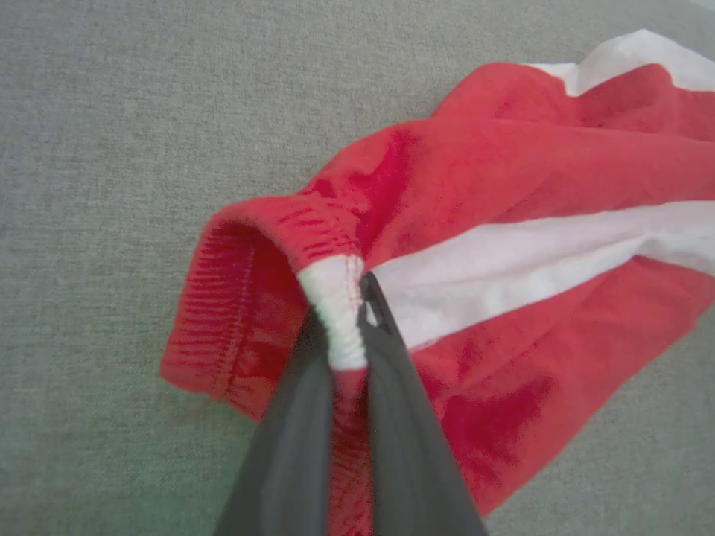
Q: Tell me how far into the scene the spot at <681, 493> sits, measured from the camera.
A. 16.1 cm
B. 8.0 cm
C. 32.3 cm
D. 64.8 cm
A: A. 16.1 cm
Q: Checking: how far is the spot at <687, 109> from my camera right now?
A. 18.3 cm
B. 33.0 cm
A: A. 18.3 cm
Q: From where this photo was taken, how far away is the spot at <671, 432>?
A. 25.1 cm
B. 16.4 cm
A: B. 16.4 cm
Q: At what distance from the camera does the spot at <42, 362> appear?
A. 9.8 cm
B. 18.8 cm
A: A. 9.8 cm
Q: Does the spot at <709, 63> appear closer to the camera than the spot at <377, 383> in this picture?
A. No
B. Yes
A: A. No
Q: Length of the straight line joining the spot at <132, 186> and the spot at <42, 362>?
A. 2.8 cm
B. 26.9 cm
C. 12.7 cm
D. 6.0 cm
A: D. 6.0 cm
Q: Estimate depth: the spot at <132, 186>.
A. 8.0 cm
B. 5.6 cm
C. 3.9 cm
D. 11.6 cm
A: D. 11.6 cm
